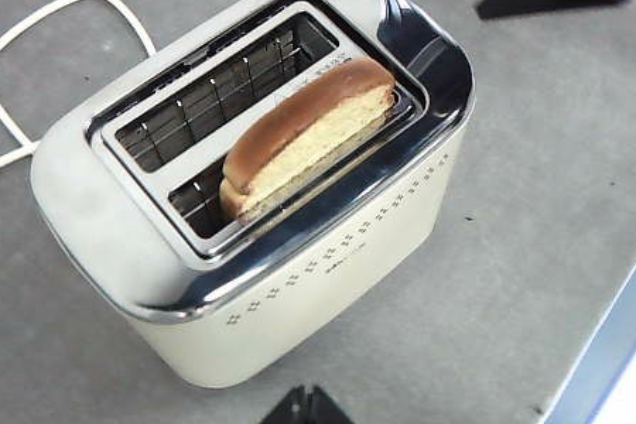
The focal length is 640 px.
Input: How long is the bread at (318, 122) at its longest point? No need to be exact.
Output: About 11 cm
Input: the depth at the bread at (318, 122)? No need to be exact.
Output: About 33 cm
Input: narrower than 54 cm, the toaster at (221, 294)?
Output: Yes
